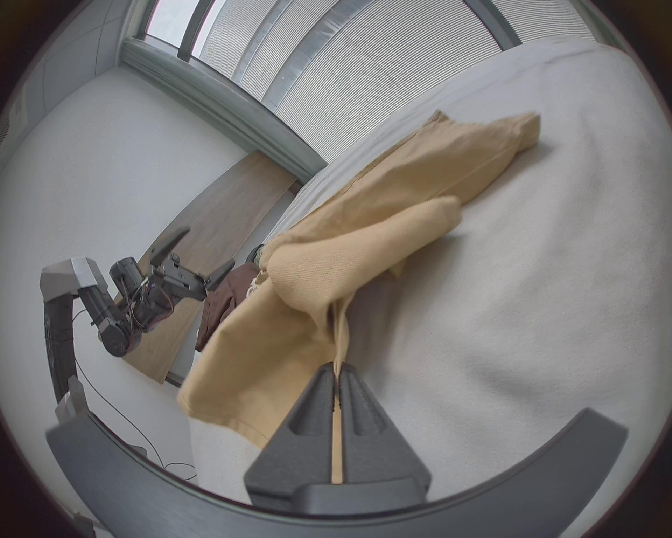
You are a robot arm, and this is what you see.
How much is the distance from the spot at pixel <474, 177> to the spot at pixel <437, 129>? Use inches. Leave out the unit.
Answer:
7.1
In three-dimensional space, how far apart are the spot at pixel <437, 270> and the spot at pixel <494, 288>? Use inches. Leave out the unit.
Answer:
1.5
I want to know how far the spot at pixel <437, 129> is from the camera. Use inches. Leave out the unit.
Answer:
7.9
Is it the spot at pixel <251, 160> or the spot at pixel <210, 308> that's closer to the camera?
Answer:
spot at pixel <210, 308>
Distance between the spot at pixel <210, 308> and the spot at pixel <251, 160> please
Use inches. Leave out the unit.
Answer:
44.3
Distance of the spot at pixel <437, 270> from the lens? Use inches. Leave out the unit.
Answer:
4.1
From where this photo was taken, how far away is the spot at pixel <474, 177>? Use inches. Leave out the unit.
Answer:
3.9
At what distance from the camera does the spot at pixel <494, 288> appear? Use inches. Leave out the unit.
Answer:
2.8
